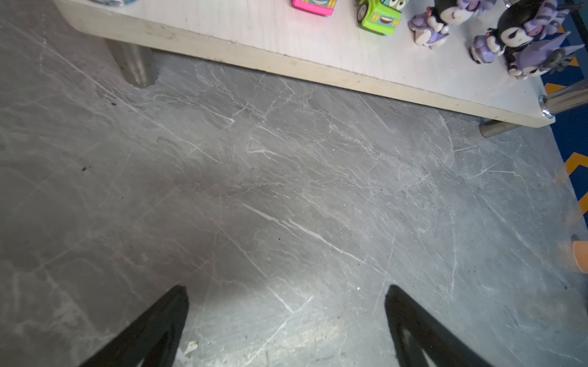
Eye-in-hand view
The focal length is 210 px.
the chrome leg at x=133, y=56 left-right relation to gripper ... Left.
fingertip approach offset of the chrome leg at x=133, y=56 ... 82 millimeters.
